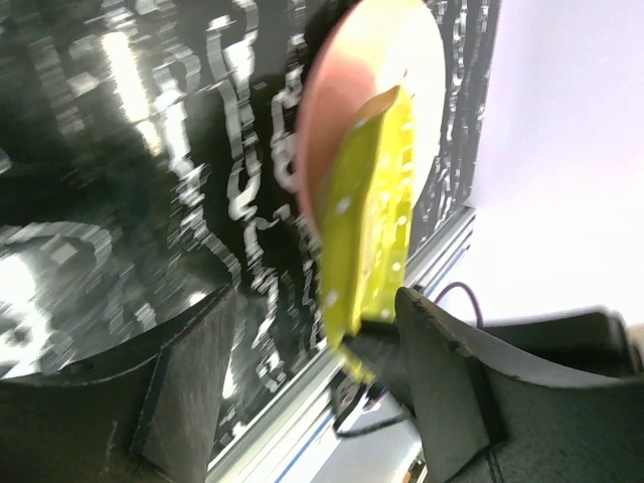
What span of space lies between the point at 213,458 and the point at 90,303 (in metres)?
0.170

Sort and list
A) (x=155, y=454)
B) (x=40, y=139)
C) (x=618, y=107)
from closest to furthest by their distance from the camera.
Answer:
(x=155, y=454), (x=40, y=139), (x=618, y=107)

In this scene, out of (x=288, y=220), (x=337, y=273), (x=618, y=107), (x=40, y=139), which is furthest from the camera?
(x=618, y=107)

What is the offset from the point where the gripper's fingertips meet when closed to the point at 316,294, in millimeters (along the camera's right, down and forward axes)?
(-4, 22, 178)

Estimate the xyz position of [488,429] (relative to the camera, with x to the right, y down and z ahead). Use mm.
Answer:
(29, 32, 69)

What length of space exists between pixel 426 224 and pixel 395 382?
0.320 metres

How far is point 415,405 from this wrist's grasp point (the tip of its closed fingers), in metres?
0.051

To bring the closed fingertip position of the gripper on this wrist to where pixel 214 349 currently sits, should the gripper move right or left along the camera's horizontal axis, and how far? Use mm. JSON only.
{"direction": "left", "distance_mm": 30}

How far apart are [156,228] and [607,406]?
0.610 ft

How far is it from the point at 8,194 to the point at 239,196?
0.361 feet

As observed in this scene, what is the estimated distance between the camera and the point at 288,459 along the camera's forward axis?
370 millimetres

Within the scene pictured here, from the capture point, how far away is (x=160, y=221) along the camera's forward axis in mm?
190

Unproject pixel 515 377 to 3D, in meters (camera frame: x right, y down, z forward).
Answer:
(0.031, 0.021, 0.063)

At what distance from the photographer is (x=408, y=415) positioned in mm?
204

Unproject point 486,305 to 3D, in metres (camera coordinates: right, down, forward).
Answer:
(0.307, 0.113, 0.735)

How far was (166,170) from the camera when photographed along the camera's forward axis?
18.4 cm

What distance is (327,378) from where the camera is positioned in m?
0.386

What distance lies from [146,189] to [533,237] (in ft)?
1.962

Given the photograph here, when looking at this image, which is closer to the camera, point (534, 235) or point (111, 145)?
point (111, 145)

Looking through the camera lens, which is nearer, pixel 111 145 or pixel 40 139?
pixel 40 139

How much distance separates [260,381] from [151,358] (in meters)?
0.237

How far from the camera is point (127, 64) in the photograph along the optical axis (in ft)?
0.514

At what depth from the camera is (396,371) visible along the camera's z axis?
0.631 feet

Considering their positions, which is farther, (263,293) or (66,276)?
(263,293)

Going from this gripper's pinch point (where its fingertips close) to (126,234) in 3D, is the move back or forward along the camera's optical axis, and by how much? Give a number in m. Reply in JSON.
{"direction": "forward", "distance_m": 0.029}

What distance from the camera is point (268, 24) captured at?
8.13 inches

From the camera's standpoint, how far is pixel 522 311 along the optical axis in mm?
693
